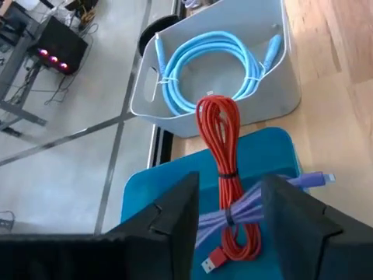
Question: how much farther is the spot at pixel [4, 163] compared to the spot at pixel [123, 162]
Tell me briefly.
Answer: Depth difference is 5 feet.

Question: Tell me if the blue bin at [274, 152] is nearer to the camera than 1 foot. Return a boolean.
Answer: True

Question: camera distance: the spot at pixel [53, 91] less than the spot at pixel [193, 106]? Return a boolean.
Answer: False

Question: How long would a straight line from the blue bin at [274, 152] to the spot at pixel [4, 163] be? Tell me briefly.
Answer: It's about 12 feet.

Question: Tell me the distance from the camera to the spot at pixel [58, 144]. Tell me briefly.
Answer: 9 feet, roughly.

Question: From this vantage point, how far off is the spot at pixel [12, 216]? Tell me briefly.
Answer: 8 feet or so.

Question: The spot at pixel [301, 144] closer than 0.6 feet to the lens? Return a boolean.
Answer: False

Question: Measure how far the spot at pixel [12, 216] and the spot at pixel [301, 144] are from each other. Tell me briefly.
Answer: My estimate is 10 feet.

